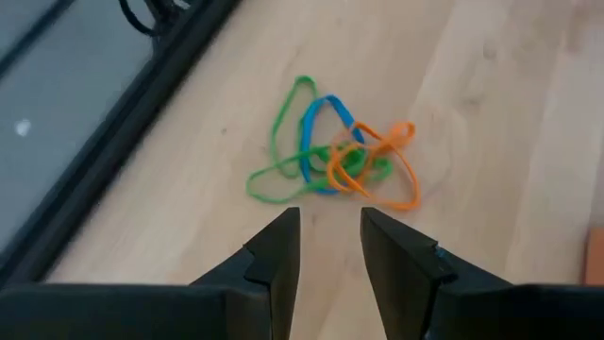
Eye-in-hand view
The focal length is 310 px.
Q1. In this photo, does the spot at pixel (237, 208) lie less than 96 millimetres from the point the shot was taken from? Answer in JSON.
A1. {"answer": false}

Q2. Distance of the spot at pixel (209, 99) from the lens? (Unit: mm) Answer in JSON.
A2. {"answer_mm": 214}

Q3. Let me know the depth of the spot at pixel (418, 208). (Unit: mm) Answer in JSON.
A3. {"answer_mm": 200}

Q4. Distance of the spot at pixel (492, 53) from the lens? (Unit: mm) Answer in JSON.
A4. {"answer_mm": 239}

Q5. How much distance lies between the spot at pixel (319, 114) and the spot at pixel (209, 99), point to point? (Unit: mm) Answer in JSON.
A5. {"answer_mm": 78}

